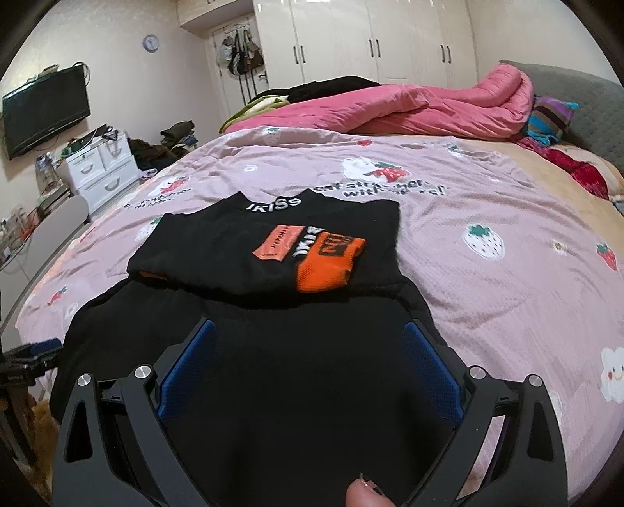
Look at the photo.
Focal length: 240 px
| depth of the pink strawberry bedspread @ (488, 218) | 0.286 metres. |
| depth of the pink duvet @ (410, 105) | 0.786 metres. |
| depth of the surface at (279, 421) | 0.128 metres. |
